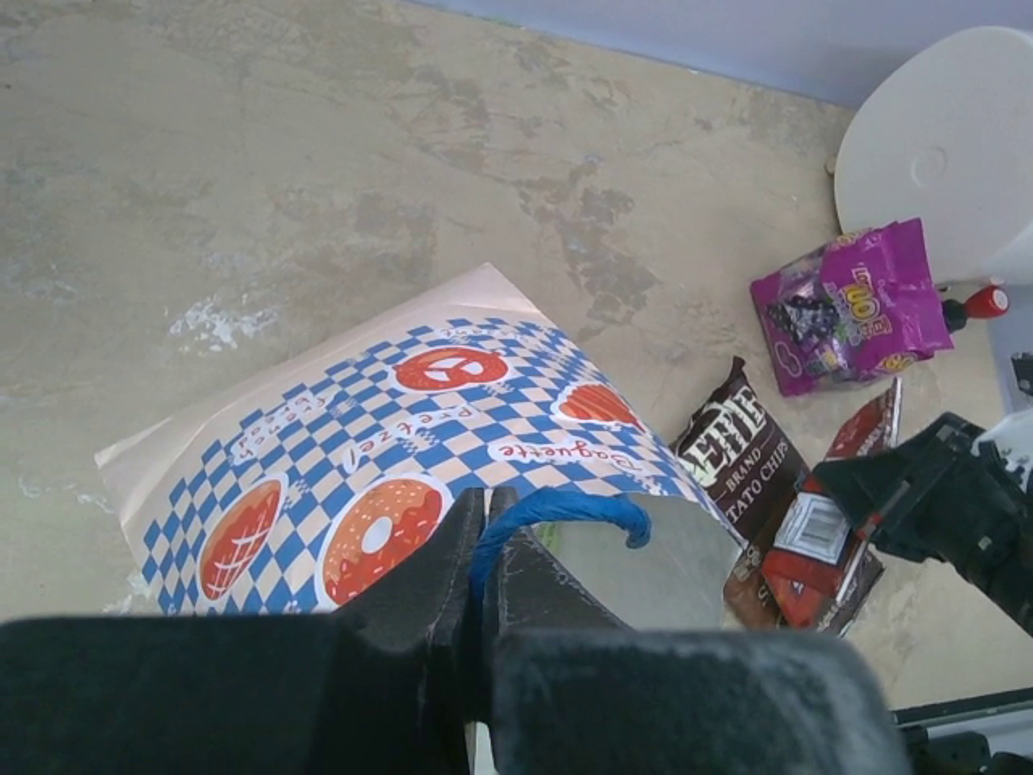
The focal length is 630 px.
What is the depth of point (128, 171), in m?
0.492
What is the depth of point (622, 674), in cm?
3.1
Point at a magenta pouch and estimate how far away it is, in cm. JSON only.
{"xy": [851, 314], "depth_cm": 57.3}
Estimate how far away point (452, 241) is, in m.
0.572
